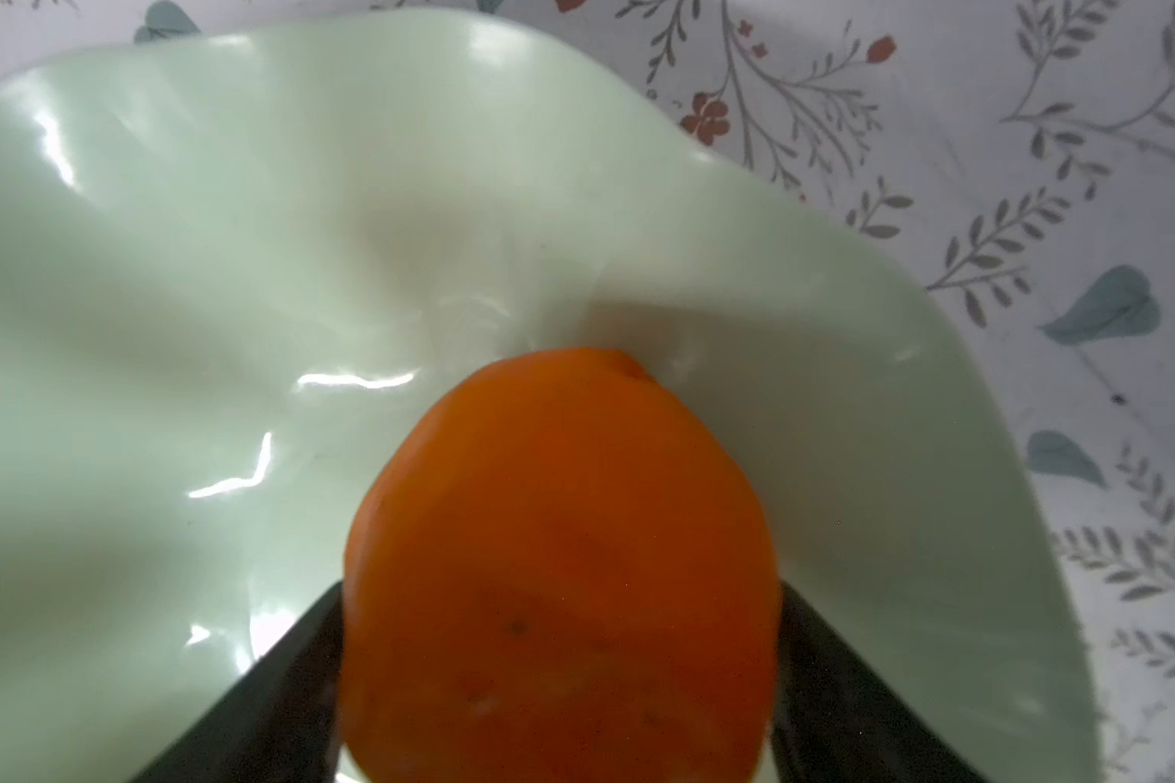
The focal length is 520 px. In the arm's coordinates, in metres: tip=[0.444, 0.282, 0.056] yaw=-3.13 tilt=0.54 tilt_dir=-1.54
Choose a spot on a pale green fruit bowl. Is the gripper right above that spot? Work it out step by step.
Pale green fruit bowl: at (170, 265)
Where the gripper would land: (556, 611)
Error right in the image ~ -0.074 m
Error up in the image ~ 0.060 m
Image right, in the arm's axes = (cos(yaw), sin(yaw)) = (cos(-3.13), sin(-3.13)) = (-1.000, -0.012)
Image up, in the arm's axes = (-sin(yaw), cos(yaw)) = (0.012, -1.000)
Move = error right * image right + error up * image up = -0.074 * (-1.000, -0.012) + 0.060 * (0.012, -1.000) = (0.075, -0.059) m
Target = tip + move = (0.444, 0.282) + (0.075, -0.059) = (0.519, 0.223) m
Length of the move = sqrt(0.075**2 + (-0.059)**2) = 0.095 m
Lined up (within 0.02 m)? 0.095 >= 0.02, so no
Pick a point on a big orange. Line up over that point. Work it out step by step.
Big orange: at (560, 506)
Where the gripper would land: (556, 611)
Error right in the image ~ 0.000 m
Error up in the image ~ 0.023 m
Image right, in the arm's axes = (cos(yaw), sin(yaw)) = (cos(-3.13), sin(-3.13)) = (-1.000, -0.012)
Image up, in the arm's axes = (-sin(yaw), cos(yaw)) = (0.012, -1.000)
Move = error right * image right + error up * image up = 0.000 * (-1.000, -0.012) + 0.023 * (0.012, -1.000) = (0.000, -0.023) m
Target = tip + move = (0.444, 0.282) + (0.000, -0.023) = (0.444, 0.259) m
Length of the move = sqrt(0.000**2 + (-0.023)**2) = 0.023 m
Lined up before moving (within 0.02 m)? 0.023 >= 0.02, so no
